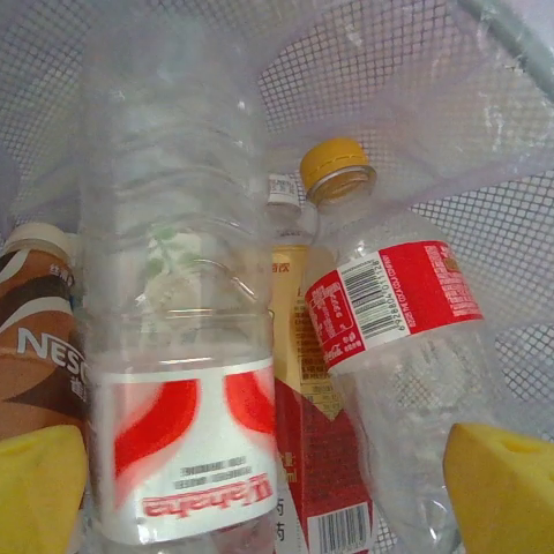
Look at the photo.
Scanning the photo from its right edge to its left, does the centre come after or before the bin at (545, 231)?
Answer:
after
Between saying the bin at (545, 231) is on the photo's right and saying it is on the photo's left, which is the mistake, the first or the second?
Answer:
the second
